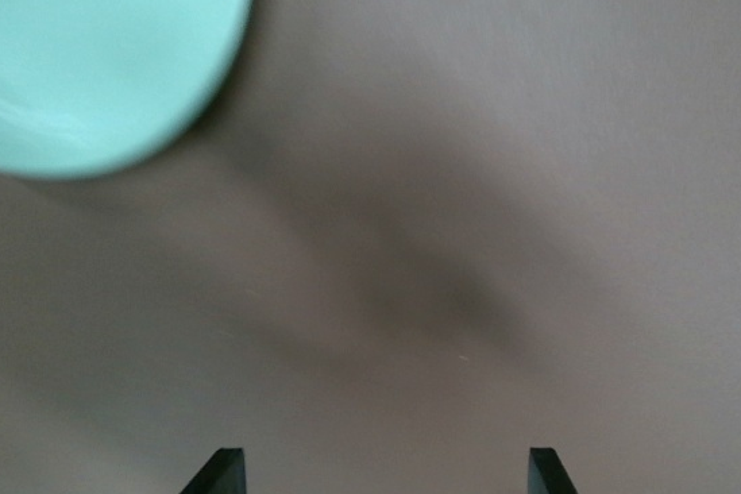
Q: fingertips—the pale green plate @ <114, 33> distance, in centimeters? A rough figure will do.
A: About 21 centimeters
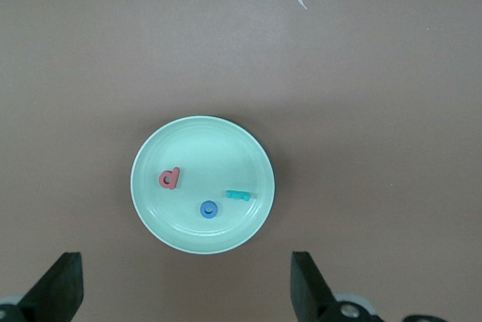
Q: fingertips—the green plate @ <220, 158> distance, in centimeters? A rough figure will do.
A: About 33 centimeters
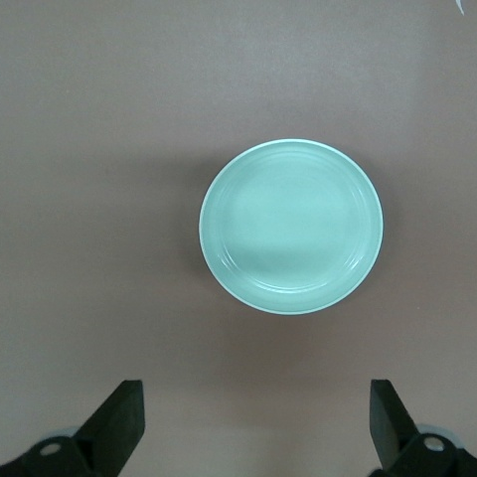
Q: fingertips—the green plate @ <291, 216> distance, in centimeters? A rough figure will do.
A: About 28 centimeters
